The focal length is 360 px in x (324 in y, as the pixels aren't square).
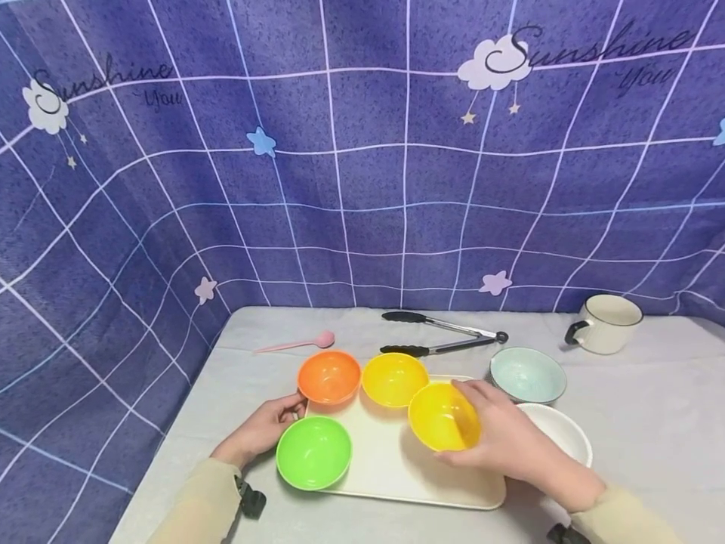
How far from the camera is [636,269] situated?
0.64m

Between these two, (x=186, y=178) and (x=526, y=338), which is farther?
(x=526, y=338)

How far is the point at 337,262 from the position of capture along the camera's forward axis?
70.7 cm

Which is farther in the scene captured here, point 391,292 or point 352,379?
point 391,292

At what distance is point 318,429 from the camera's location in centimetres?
54.5

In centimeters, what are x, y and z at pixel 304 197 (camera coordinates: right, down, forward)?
(-9.7, -13.6, 59.1)

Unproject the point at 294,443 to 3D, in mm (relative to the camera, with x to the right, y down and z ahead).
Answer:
(-105, 292, 545)

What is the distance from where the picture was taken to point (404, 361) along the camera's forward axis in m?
0.62

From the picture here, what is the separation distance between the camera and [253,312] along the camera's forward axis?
0.83 metres

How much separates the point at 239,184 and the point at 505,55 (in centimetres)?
42.3

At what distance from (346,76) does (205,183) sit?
1.009ft

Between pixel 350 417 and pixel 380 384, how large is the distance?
0.08 m

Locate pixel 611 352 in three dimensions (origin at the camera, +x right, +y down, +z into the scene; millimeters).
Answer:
(457, 163, 696)

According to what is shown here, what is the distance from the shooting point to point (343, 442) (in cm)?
55.1

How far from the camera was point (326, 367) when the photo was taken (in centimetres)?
65.1

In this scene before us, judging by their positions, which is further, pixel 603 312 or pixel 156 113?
pixel 603 312

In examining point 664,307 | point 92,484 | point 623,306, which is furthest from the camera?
point 664,307

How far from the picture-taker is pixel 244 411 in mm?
638

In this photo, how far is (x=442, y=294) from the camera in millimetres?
767

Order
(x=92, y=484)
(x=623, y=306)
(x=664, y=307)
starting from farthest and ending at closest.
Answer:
(x=664, y=307) > (x=623, y=306) > (x=92, y=484)

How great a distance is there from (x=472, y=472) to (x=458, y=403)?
103 millimetres

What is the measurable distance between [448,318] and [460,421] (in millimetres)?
281

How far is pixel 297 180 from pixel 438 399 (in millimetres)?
427
